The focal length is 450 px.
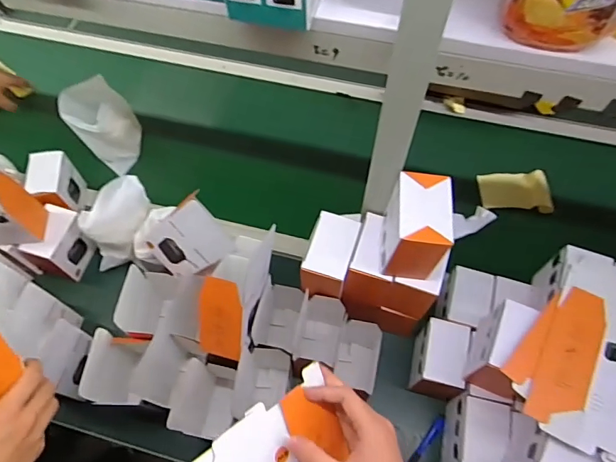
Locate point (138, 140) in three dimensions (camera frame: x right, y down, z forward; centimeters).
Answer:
(-37.2, -19.8, 97.8)

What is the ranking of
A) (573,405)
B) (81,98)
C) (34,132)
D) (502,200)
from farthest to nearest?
1. (34,132)
2. (502,200)
3. (81,98)
4. (573,405)

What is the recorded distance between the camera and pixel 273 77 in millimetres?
1102

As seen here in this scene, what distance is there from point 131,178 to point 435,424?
692 mm

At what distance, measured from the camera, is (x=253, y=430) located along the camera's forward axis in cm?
40.7

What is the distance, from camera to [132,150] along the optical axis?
0.97m

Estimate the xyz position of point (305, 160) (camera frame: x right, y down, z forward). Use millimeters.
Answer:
(-6, -169, 1082)

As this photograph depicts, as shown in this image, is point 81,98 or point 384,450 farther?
point 81,98

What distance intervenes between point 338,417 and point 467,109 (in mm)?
817

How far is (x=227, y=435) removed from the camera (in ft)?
1.28

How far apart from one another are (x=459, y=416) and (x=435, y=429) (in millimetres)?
94

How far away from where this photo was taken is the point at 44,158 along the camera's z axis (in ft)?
2.78

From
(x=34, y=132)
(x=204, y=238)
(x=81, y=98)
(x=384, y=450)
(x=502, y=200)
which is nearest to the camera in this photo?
(x=384, y=450)

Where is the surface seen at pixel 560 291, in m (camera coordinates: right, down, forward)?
(0.334, 0.079, 0.601)

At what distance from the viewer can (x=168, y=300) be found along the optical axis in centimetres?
68.2

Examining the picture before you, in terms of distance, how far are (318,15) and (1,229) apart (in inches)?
25.43

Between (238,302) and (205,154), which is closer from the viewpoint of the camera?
(238,302)

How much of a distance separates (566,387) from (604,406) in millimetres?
67

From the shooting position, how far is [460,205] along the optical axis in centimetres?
92.3

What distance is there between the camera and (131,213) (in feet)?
2.65

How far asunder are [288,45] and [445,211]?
26.7 cm

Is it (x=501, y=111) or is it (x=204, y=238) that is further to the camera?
(x=501, y=111)

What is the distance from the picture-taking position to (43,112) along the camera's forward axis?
107.8 cm
